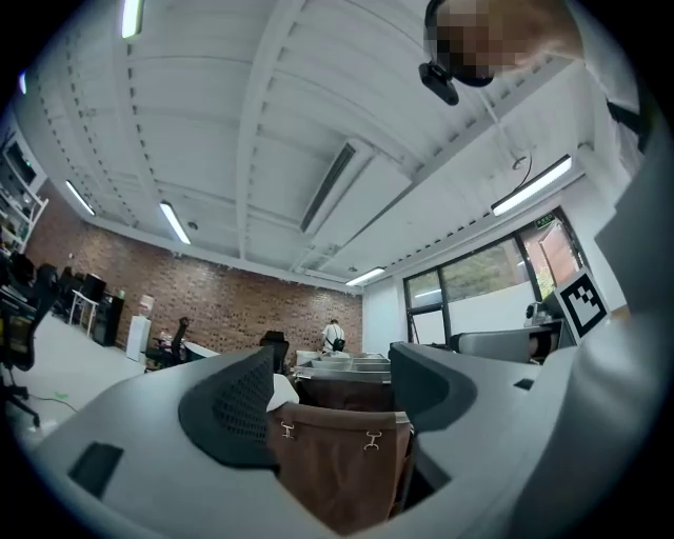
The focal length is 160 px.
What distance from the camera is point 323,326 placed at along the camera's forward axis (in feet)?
13.094

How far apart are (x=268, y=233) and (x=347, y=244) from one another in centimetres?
151.5

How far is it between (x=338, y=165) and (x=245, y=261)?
325.9 centimetres

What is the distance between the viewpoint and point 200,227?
102.85 inches

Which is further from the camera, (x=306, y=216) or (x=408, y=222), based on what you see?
(x=408, y=222)

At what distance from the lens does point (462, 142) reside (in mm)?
1065

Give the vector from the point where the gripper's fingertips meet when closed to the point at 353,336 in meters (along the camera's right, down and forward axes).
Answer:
(0.511, 1.925, 4.185)

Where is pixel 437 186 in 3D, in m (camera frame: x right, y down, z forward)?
(1.339, -1.054, 1.733)

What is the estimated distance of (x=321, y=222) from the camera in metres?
2.126

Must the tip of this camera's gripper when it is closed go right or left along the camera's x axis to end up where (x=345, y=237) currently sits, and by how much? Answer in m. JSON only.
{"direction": "right", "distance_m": 0.154}

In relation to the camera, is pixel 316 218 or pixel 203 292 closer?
pixel 316 218

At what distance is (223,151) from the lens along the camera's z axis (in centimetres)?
136.3

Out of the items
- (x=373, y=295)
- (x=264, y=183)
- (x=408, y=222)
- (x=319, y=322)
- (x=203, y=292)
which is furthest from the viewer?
(x=373, y=295)

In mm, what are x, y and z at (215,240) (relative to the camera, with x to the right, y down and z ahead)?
(-2668, -596, 3024)

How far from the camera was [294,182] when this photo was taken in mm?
1847

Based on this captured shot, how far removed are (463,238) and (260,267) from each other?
442.7 cm

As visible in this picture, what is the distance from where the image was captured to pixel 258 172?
1683mm

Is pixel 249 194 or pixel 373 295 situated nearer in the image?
pixel 249 194

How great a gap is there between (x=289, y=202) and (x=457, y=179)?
232.0 cm

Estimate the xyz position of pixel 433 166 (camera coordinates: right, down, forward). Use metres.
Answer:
(1.065, -1.092, 1.390)

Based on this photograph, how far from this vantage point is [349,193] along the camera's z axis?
5.219 ft

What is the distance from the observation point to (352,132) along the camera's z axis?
1252 mm

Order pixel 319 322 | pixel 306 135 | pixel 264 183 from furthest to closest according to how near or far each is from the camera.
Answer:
pixel 319 322 → pixel 264 183 → pixel 306 135

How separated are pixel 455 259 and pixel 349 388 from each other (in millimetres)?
3531

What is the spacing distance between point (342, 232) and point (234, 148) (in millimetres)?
1727

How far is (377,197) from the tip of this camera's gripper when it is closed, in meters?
1.770

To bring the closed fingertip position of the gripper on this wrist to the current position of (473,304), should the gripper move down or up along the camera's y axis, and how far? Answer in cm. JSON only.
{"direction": "down", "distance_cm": 65.9}
